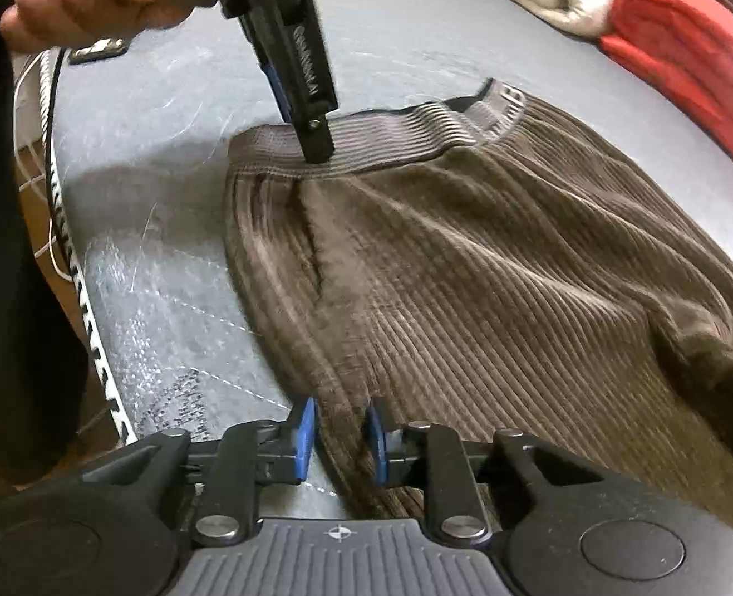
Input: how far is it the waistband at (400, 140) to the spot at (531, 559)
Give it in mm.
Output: 287 mm
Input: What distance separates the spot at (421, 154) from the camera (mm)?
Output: 287 mm
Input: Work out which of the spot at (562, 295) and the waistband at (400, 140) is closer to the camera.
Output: The spot at (562, 295)
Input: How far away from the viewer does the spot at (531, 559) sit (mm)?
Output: 48 mm
